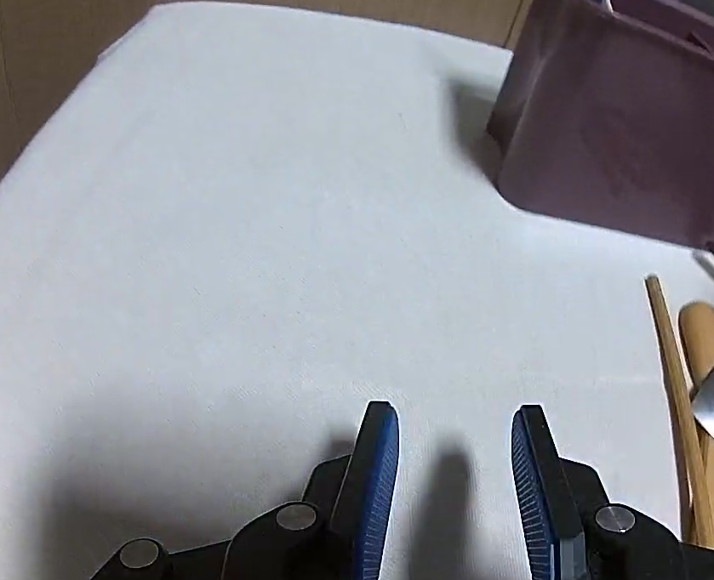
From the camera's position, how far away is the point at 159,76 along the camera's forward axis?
26.9 cm

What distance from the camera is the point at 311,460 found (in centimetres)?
14.8

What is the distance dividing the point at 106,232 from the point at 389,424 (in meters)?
0.143

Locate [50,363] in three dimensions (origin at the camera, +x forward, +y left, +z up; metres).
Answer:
(0.153, 0.104, -0.024)

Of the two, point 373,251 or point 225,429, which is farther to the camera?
point 373,251

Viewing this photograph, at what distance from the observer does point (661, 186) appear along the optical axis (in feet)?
0.701

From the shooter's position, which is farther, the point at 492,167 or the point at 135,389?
the point at 492,167

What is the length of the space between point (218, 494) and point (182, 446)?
1.8 cm

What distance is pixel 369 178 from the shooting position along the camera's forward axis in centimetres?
23.5

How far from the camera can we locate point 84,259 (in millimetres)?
182

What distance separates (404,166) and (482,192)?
0.130 feet

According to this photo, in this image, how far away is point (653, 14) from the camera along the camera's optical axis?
0.213 m

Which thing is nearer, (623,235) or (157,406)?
(157,406)

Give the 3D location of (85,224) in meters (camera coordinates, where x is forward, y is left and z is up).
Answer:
(0.192, 0.112, 0.025)

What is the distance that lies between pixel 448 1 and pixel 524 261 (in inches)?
9.25

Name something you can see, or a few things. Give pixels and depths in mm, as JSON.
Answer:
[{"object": "table", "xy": [195, 217], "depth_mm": 203}, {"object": "purple utensil holder", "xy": [663, 140], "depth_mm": 194}]

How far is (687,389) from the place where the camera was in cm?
18.0

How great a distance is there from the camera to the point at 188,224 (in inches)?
7.88
